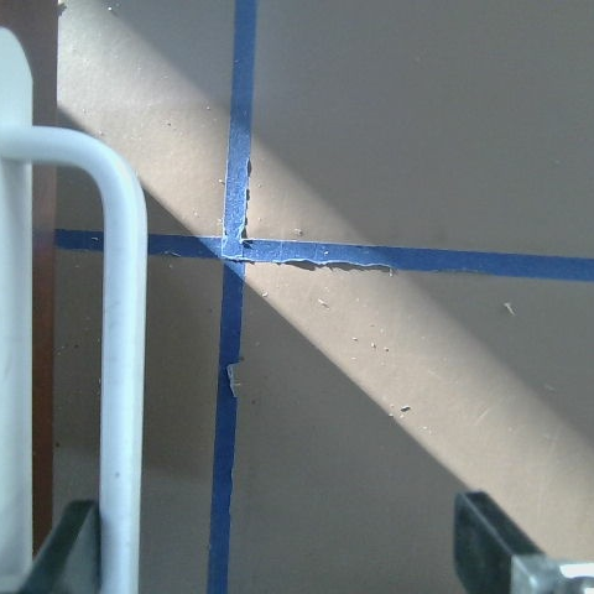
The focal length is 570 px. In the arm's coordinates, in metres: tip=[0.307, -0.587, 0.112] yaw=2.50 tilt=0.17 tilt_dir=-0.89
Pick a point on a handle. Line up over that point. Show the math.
Handle: at (5, 142)
Where the gripper would land: (299, 410)
Error right in the picture ~ -0.053 m
Error up in the picture ~ 0.096 m
Picture right, in the arm's axes = (cos(yaw), sin(yaw)) = (cos(2.50), sin(2.50)) = (-0.801, 0.598)
Picture up, in the arm's axes = (-sin(yaw), cos(yaw)) = (-0.598, -0.801)
Move = error right * picture right + error up * picture up = -0.053 * (-0.801, 0.598) + 0.096 * (-0.598, -0.801) = (-0.015, -0.109) m
Target = tip + move = (0.307, -0.587) + (-0.015, -0.109) = (0.292, -0.696) m
Length of the move = sqrt((-0.015)**2 + (-0.109)**2) = 0.110 m
Lined up already (within 0.02 m)? 0.110 >= 0.02, so no
